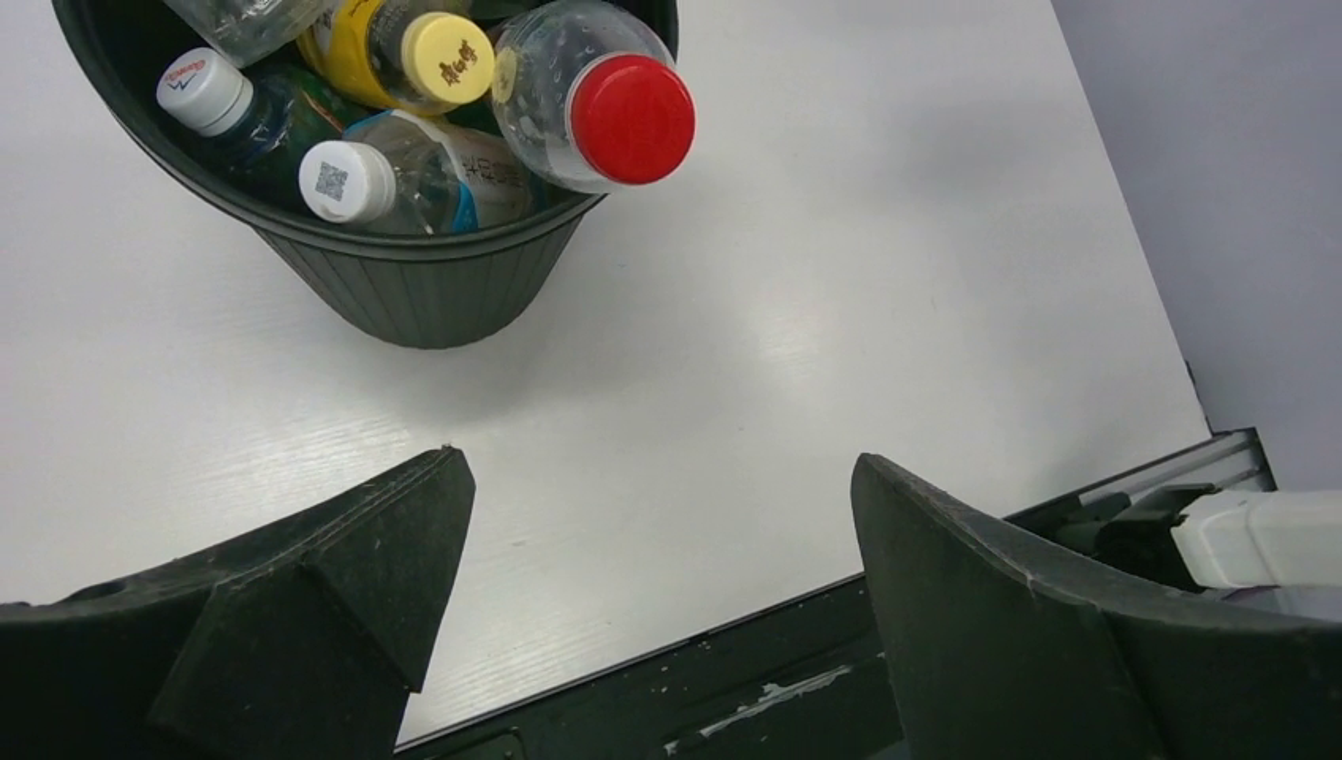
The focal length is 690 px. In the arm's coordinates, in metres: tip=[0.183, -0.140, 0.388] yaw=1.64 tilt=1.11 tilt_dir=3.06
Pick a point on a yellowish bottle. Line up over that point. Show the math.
Yellowish bottle: pixel (398, 51)
Going straight down, the gripper lands at: (530, 509)
Gap right in the image ≈ -0.078 m
Gap up in the image ≈ 0.164 m
Image right, in the arm's axes = (cos(yaw), sin(yaw)) = (cos(1.64), sin(1.64)) = (-0.069, 0.998)
Image up, in the arm's axes = (-sin(yaw), cos(yaw)) = (-0.998, -0.069)
Move = gap right · image right + gap up · image up = -0.078 · (-0.069, 0.998) + 0.164 · (-0.998, -0.069) = (-0.158, -0.089) m
Target = tip + move = (0.183, -0.140) + (-0.158, -0.089) = (0.025, -0.229) m
Distance to move = √((-0.158)² + (-0.089)²) = 0.181 m
Lined up to begin with (within 0.02 m)? 0.181 ≥ 0.02, so no
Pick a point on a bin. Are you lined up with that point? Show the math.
Bin: pixel (435, 292)
Going straight down, the gripper lands at: (530, 509)
Gap right in the image ≈ -0.066 m
Gap up in the image ≈ 0.105 m
Image right, in the arm's axes = (cos(yaw), sin(yaw)) = (cos(1.64), sin(1.64)) = (-0.069, 0.998)
Image up, in the arm's axes = (-sin(yaw), cos(yaw)) = (-0.998, -0.069)
Move = gap right · image right + gap up · image up = -0.066 · (-0.069, 0.998) + 0.105 · (-0.998, -0.069) = (-0.100, -0.073) m
Target = tip + move = (0.183, -0.140) + (-0.100, -0.073) = (0.083, -0.213) m
Distance to move = √((-0.100)² + (-0.073)²) = 0.124 m
Lined up (within 0.02 m)? 0.124 ≥ 0.02, so no
